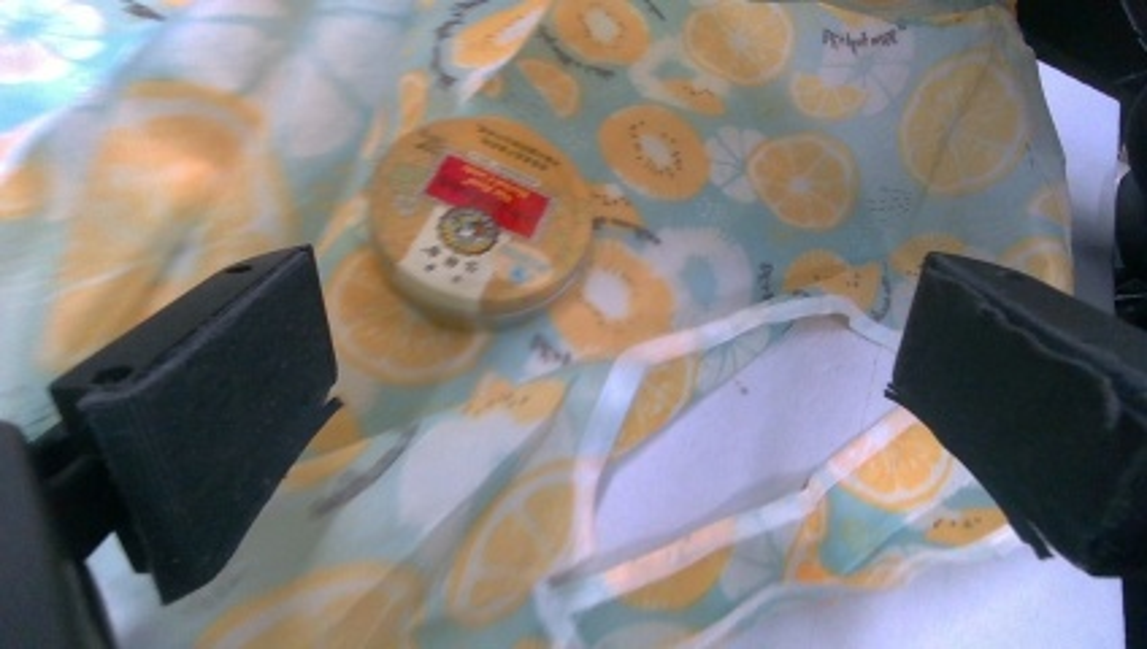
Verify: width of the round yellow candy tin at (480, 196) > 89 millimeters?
no
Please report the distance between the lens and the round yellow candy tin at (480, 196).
18.6 centimeters, roughly.
